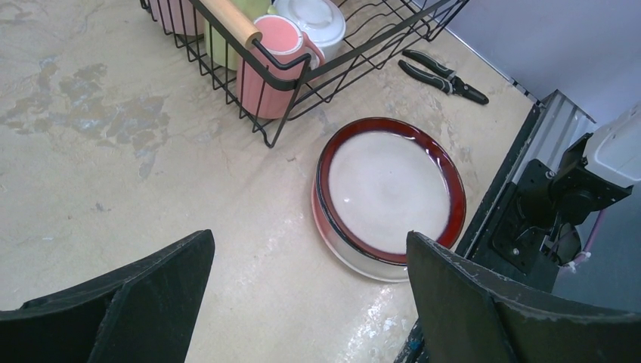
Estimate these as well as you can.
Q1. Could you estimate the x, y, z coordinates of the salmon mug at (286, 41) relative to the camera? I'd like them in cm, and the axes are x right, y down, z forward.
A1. (-4.1, -15.1, 34.8)

